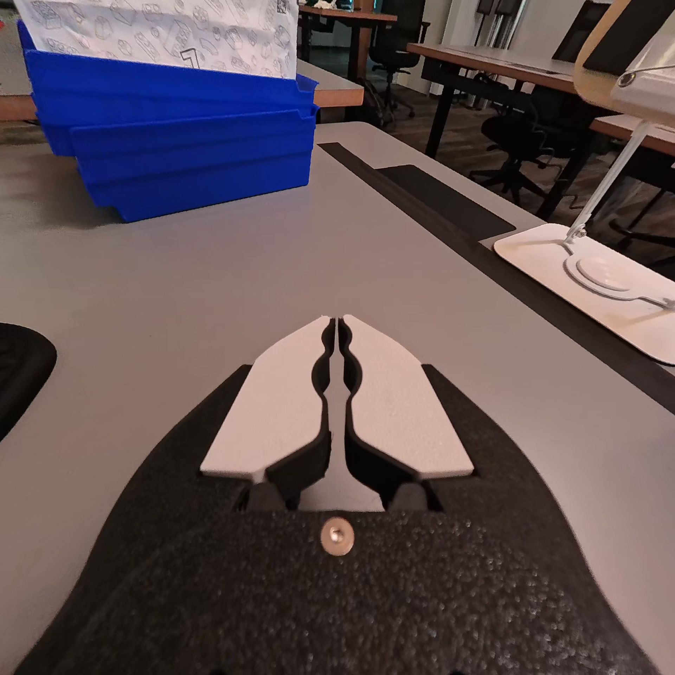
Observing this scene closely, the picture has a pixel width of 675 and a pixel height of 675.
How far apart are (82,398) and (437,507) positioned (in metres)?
0.253

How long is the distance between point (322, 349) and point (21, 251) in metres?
0.399

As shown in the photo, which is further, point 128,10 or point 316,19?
point 316,19

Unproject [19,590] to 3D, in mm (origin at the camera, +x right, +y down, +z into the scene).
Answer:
(-158, 125, 140)

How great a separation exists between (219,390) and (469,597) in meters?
0.073

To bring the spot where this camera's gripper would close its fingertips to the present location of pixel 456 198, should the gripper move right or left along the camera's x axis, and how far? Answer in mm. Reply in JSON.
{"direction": "right", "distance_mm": 198}

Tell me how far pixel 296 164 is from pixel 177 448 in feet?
1.487

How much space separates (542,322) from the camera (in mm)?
295

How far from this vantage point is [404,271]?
0.332 meters

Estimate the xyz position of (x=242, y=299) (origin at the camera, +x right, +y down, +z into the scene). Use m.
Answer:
(-0.095, -0.038, 0.283)

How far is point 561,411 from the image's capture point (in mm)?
229

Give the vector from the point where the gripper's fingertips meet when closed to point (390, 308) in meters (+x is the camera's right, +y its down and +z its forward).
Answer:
(0.054, -0.021, 0.147)

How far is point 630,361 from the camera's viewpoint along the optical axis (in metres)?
0.269

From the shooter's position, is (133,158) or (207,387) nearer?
(207,387)

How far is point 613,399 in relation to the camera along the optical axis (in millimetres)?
240

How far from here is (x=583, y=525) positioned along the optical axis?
178 mm

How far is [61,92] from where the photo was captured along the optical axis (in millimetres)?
261

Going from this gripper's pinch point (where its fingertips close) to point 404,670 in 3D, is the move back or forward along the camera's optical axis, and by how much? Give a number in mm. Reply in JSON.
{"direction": "back", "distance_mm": 107}

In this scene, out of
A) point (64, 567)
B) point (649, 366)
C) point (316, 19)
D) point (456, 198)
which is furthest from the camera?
point (316, 19)

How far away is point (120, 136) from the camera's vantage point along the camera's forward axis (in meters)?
0.293

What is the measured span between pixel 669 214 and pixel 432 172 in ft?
9.893

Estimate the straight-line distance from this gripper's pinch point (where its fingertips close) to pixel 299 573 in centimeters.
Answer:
10.9

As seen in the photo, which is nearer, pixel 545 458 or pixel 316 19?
pixel 545 458

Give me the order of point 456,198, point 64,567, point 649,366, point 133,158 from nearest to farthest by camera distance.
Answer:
point 64,567, point 649,366, point 133,158, point 456,198

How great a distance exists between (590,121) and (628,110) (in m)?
1.541

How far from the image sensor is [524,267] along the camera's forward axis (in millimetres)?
349

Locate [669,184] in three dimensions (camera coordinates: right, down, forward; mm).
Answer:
(1244, -572, 1060)
